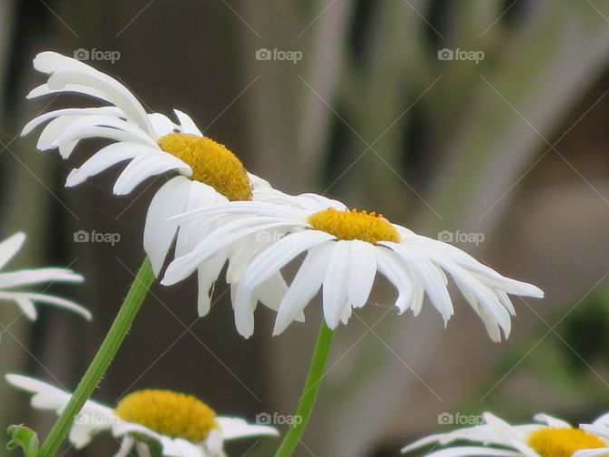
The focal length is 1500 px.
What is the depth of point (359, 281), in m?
0.321
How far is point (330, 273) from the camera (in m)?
0.323
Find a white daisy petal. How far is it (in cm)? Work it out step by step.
Location: (162, 221)
Edge pixels: (155, 275), (177, 176)
Apparent size = √((177 − 155)² + (275 − 176)²) = 101 px
Real size ≈ 2.2 cm
Depth = focal length × real size / apparent size = 1500 × 2.2 / 101 = 32.7 cm
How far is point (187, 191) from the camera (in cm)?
34.1
